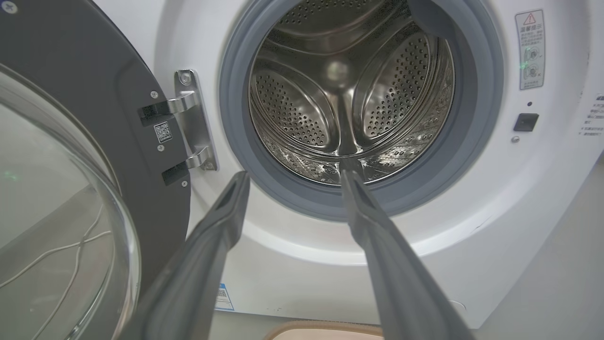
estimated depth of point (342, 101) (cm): 66.7
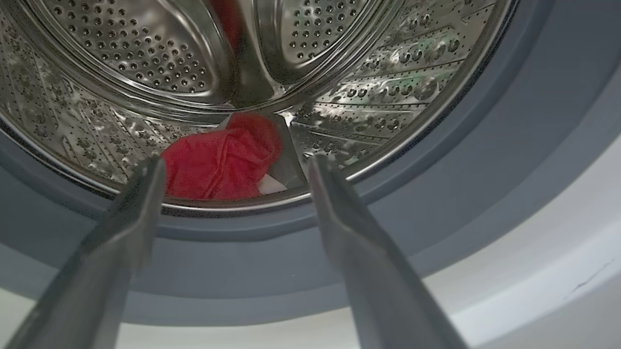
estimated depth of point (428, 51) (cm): 46.1
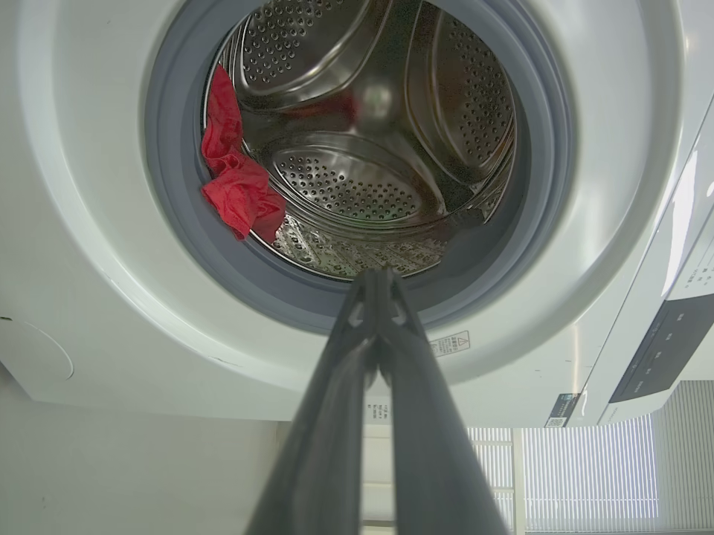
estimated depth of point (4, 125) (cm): 28.9
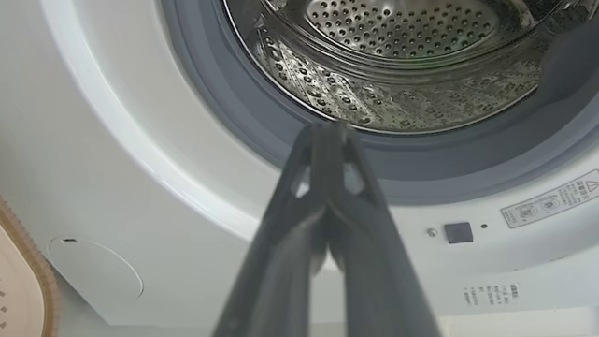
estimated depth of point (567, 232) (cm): 37.8
